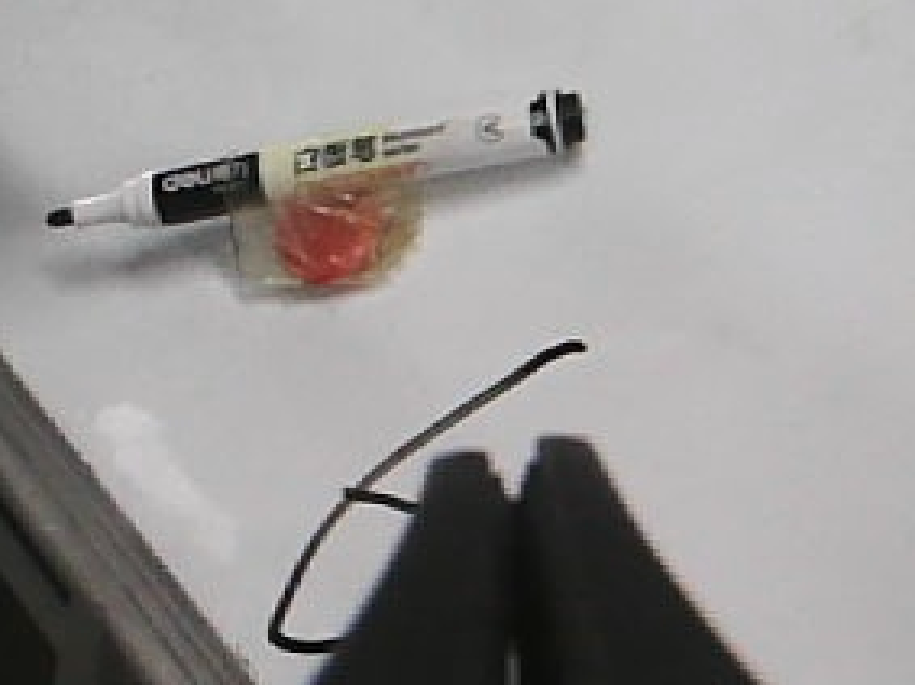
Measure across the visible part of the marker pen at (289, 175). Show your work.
Actual size ~ 13.8 cm
Edge pixels: (49, 222), (582, 118)
Size in pixels = sqrt((582 - 49)**2 + (222 - 118)**2) = 543 px
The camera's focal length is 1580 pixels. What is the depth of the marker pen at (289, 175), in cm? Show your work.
Depth = focal length * actual size / size in pixels = 1580 * 13.8 / 543 = 40.2 cm
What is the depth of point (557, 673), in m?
0.083
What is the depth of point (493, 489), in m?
0.103
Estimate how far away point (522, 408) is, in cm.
36.5
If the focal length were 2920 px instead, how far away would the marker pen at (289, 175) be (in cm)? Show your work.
Depth = focal length * actual size / size in pixels = 2920 * 13.8 / 543 = 74.2 cm
